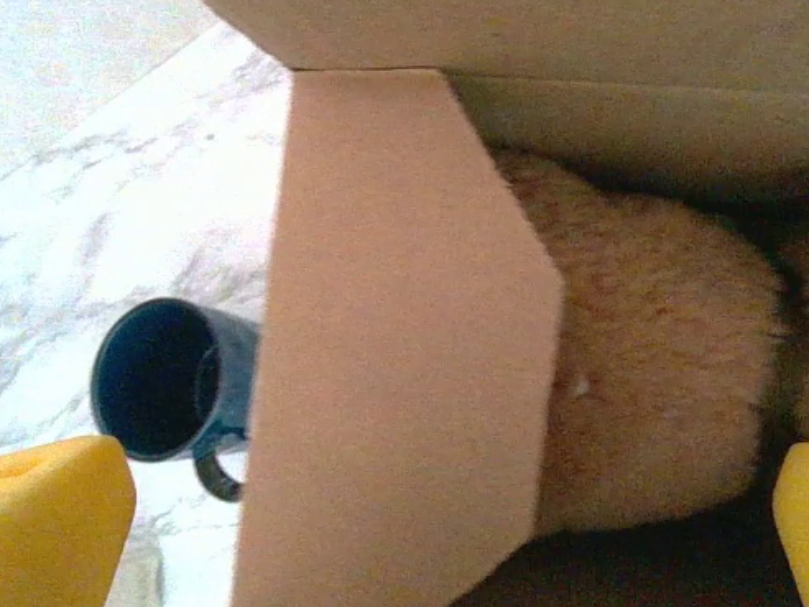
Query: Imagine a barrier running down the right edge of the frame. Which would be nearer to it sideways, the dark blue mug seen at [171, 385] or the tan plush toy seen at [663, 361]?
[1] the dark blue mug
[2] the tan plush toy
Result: [2]
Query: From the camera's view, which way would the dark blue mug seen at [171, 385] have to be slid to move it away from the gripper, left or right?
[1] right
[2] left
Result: [2]
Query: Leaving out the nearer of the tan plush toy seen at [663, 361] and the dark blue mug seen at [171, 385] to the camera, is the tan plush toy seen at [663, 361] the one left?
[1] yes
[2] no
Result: [2]
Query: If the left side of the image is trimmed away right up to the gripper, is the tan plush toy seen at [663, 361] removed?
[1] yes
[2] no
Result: [2]
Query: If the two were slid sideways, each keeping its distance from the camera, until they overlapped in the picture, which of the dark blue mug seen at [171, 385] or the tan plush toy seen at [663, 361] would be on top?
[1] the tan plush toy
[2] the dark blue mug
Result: [1]
